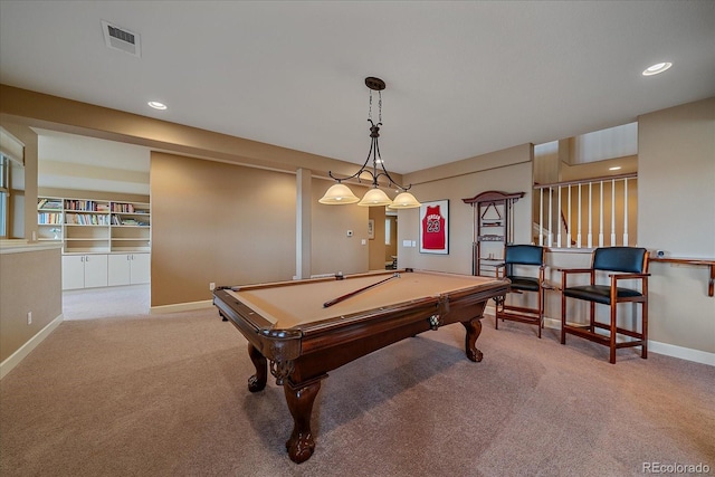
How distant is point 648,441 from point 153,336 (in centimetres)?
442

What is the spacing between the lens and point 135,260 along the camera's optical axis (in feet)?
20.4

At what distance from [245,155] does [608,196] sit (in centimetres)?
644

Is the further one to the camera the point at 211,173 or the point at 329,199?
the point at 211,173

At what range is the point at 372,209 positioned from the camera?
21.6 feet

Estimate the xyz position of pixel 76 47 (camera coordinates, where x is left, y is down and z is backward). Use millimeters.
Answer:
(2012, -1368, -1906)

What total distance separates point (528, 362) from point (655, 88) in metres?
2.72

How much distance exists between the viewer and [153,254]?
4.04 m

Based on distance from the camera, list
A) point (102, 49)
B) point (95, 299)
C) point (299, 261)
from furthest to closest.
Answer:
point (95, 299), point (299, 261), point (102, 49)

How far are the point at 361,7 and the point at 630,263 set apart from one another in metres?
3.44

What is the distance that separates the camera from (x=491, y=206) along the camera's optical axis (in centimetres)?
418

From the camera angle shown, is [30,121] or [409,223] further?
[409,223]

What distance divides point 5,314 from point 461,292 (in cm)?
396

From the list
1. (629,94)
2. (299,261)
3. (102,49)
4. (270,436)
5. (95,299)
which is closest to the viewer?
(270,436)

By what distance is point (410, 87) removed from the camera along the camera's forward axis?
2385mm

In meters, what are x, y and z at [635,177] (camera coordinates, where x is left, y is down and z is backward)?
(-3.14, -0.69, -3.01)

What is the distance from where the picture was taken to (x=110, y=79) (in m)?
2.29

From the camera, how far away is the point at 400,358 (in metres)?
2.62

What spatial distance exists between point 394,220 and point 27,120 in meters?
9.31

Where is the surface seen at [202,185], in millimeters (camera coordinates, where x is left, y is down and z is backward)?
(2549, -865, -4387)

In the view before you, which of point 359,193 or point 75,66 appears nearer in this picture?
point 75,66

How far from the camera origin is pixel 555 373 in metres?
2.30

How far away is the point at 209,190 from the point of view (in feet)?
14.6
